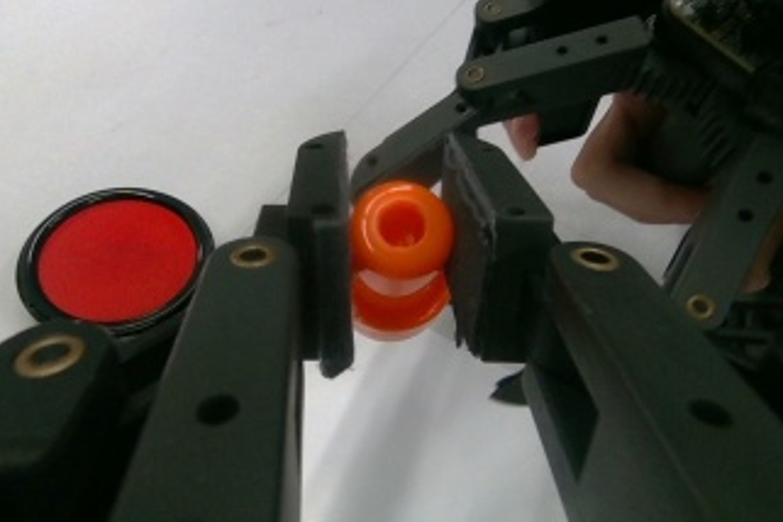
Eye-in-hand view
- the red disc width (real): 5.5cm
- d(the red disc near (120, 250), the orange spool near (398, 218)): 13.8cm
- the orange spool camera range: 10.4cm
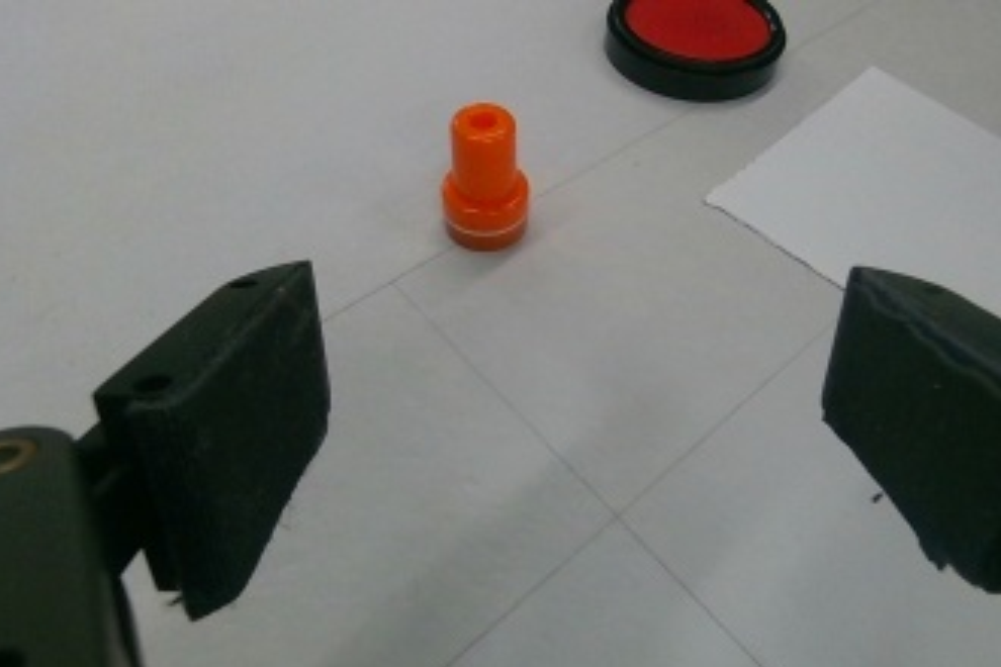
- the orange knob width (real): 2.2cm
- d(the red disc near (732, 34), the orange knob near (486, 186)): 13.2cm
- the orange knob camera range: 18.4cm
